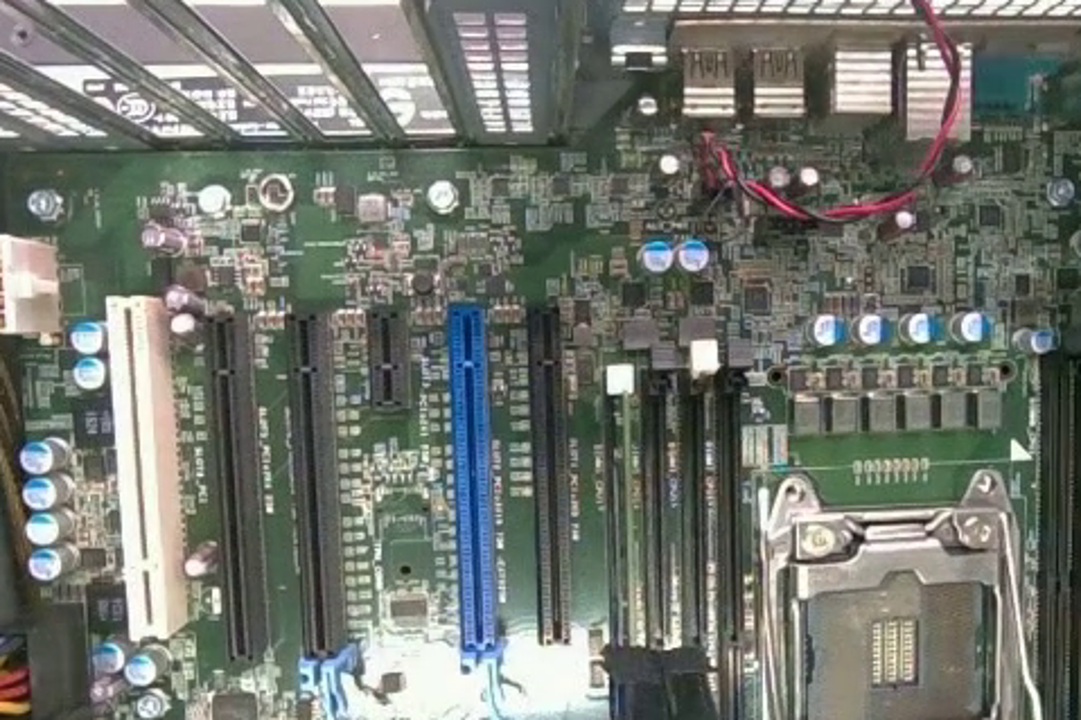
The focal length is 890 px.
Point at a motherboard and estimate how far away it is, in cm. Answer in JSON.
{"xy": [414, 432], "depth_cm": 23.8}
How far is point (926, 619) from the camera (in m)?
0.252
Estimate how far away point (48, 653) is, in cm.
21.6
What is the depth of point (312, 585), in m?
0.230
